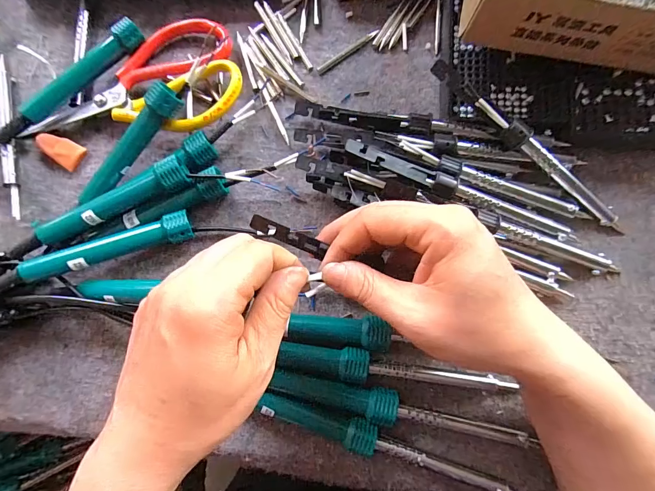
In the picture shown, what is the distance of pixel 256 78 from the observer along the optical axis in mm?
307

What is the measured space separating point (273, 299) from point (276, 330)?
16 millimetres

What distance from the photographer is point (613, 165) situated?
27.9 cm

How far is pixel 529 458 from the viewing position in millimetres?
261

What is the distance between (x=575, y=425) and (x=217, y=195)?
281mm

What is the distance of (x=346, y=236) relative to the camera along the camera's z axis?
197 millimetres

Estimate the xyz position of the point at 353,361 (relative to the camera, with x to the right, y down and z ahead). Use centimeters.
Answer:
(1.9, 8.5, 25.7)

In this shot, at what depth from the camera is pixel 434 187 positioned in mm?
254

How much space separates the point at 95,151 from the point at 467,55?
1.085 feet

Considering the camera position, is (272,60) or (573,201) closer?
(573,201)

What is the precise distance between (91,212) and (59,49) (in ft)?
0.592

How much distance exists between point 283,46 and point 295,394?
0.290 meters

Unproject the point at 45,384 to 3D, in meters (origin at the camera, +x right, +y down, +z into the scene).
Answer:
(-0.231, 0.114, 0.288)

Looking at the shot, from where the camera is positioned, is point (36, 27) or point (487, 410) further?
point (36, 27)

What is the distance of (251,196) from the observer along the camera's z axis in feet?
0.981

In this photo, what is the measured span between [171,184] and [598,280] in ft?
1.114

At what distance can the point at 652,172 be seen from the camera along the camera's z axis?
277mm

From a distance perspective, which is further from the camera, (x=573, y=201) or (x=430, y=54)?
(x=430, y=54)

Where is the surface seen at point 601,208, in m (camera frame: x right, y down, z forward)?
(0.209, -0.028, 0.269)

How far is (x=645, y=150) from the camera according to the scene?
275 millimetres

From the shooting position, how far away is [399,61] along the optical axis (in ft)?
0.999
